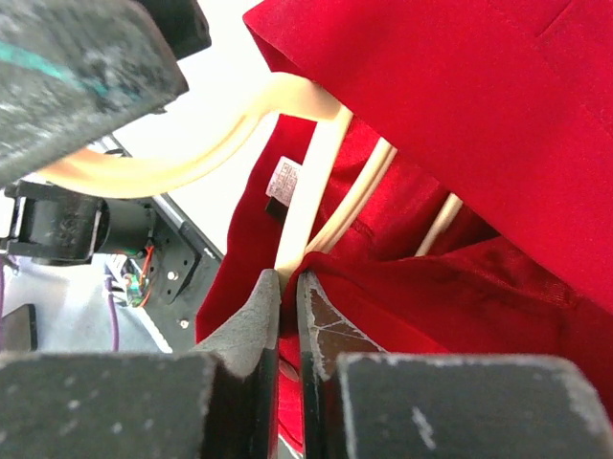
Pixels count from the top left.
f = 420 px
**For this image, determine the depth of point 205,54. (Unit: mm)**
465 millimetres

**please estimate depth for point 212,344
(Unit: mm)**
81 millimetres

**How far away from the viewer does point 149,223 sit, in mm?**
469 millimetres

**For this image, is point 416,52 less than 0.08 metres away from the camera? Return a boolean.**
false

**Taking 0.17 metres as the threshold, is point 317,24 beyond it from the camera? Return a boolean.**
false

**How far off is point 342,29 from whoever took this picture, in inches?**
4.2 inches

